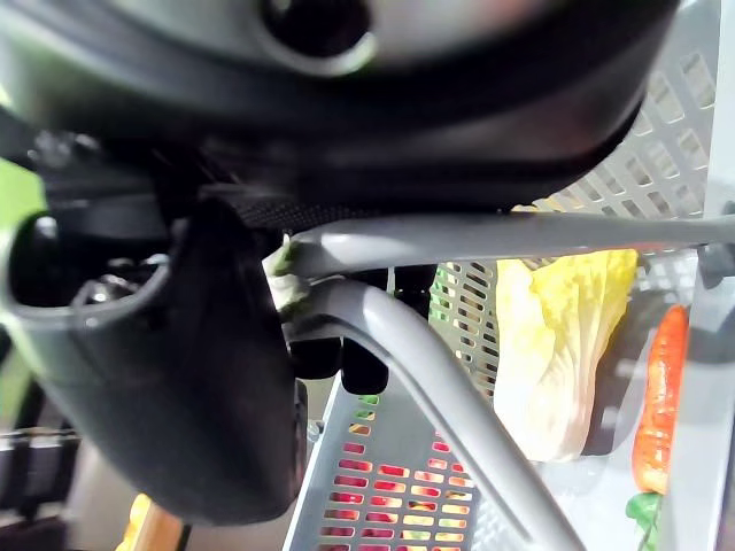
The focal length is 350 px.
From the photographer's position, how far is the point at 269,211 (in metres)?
0.065

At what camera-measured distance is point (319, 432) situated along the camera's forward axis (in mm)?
252

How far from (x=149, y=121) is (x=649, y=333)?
0.307 metres

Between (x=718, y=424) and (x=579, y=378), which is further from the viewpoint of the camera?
(x=579, y=378)

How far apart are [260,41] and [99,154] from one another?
0.028m

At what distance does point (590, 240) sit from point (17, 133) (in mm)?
189

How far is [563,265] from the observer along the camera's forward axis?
23.6 cm

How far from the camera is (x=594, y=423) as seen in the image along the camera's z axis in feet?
0.835

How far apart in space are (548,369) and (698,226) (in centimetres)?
15.0

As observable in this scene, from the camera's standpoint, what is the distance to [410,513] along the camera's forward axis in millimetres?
269

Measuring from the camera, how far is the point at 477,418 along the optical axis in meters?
0.073

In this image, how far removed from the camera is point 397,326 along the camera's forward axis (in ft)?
0.252

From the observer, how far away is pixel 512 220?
71mm

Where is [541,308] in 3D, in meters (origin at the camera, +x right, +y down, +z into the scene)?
(0.115, 0.019, 0.238)

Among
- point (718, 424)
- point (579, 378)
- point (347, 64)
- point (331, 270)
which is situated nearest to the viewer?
point (347, 64)

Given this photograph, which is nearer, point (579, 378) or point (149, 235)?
point (149, 235)

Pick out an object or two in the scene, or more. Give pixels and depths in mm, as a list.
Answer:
- cabbage [564, 344]: 234 mm

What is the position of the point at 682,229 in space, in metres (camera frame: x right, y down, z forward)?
(0.092, -0.015, 0.102)
